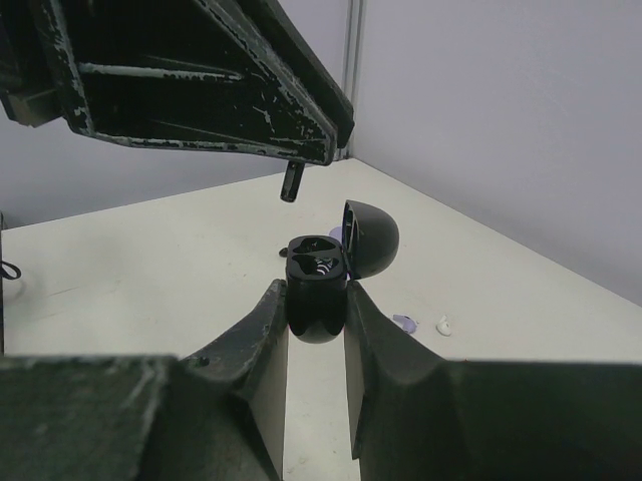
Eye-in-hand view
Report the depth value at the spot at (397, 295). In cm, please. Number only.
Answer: 51.9
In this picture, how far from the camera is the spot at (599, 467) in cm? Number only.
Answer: 2.9
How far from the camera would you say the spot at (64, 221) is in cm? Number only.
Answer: 62.6
